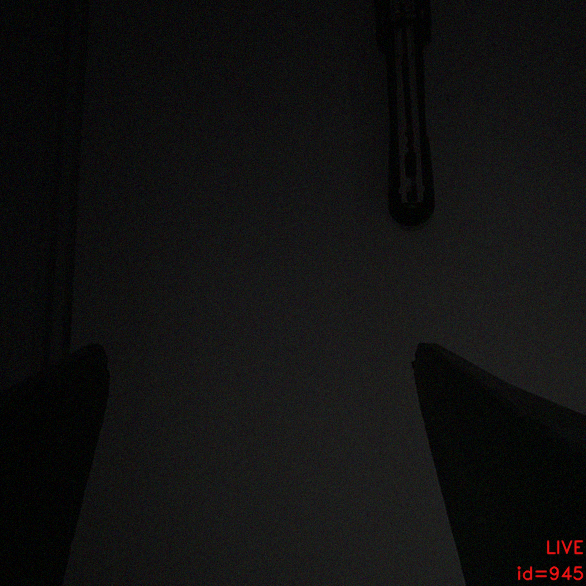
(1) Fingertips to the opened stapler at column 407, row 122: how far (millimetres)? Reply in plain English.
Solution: The gap is 236 millimeters.
